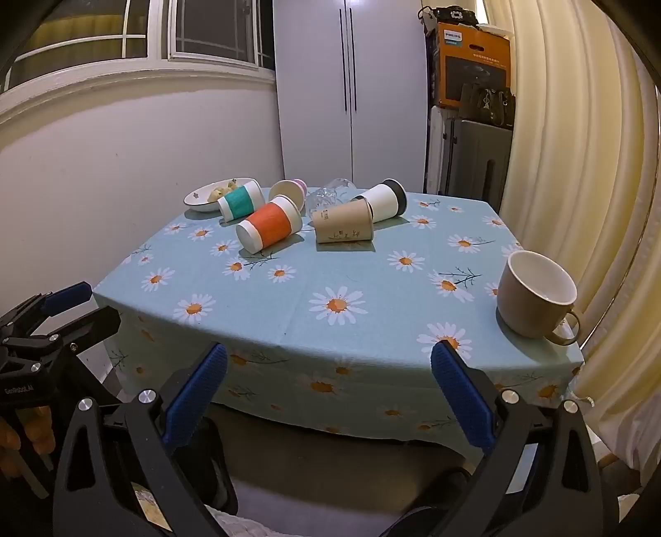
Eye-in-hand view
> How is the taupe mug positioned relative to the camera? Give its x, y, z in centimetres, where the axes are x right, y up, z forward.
(19.9, -2.9, 20.2)
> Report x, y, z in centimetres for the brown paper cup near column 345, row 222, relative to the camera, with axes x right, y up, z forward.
(2.7, 7.7, 37.3)
